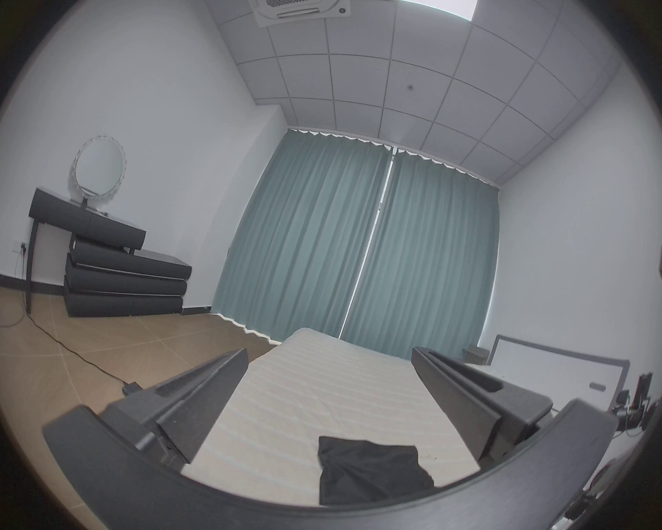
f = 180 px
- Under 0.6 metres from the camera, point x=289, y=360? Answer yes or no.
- No
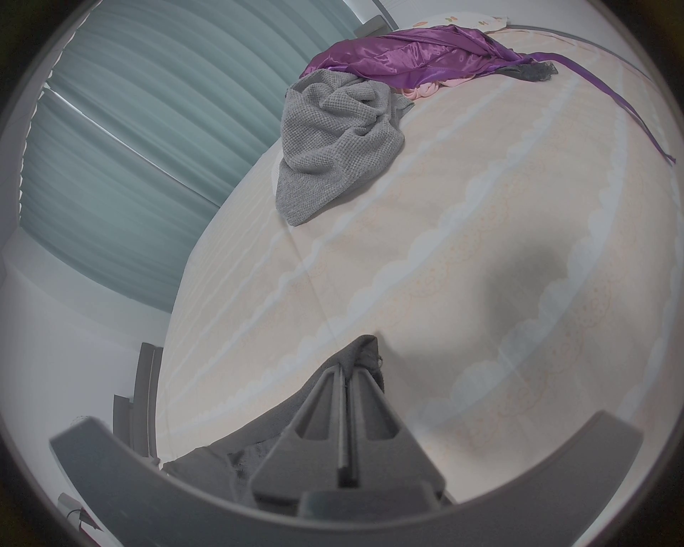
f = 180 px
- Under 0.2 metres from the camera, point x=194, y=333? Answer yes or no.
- No
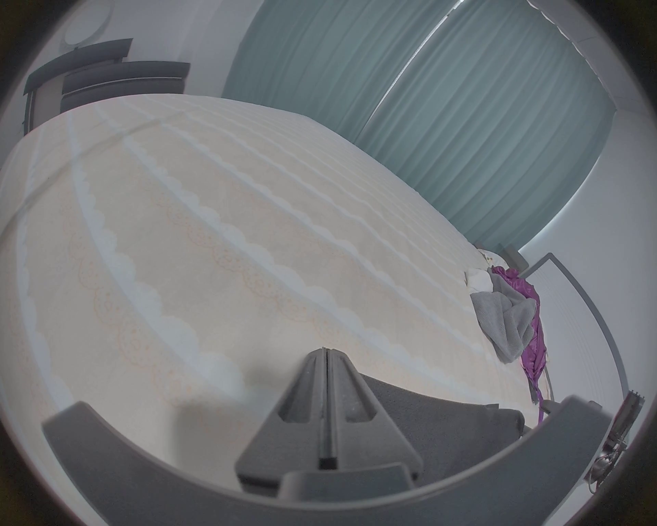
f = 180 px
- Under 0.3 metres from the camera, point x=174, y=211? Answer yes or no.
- Yes
